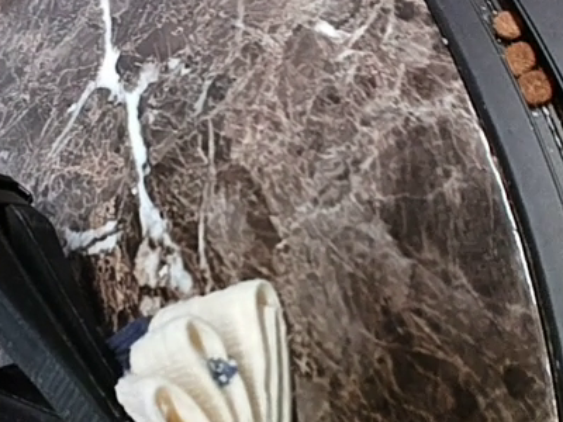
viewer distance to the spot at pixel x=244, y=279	12 centimetres
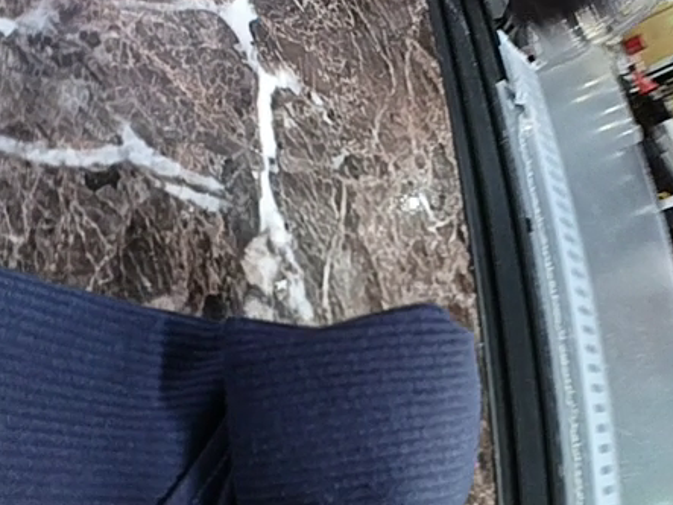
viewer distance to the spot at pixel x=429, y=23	26 centimetres
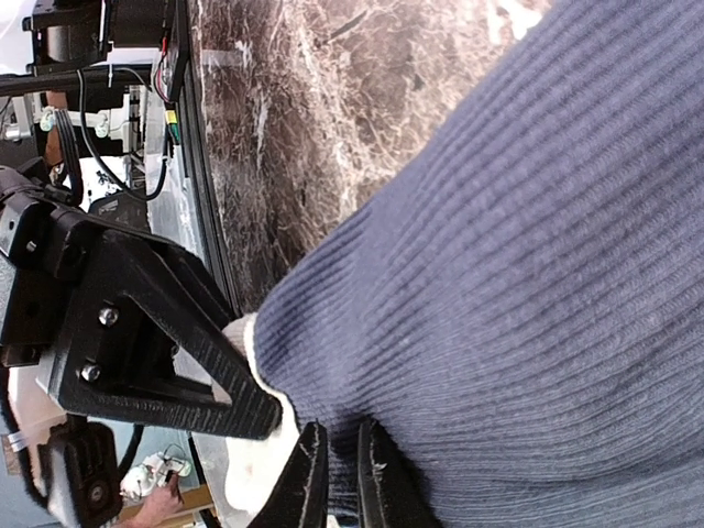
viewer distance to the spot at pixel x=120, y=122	107 centimetres
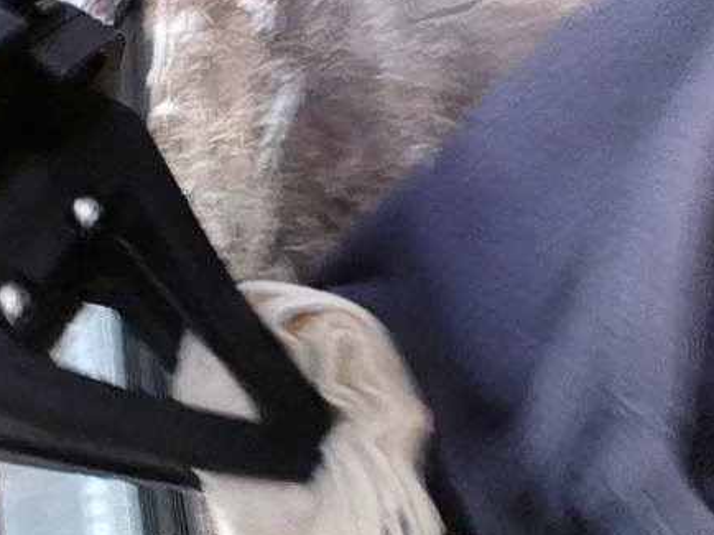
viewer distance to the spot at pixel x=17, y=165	8 centimetres
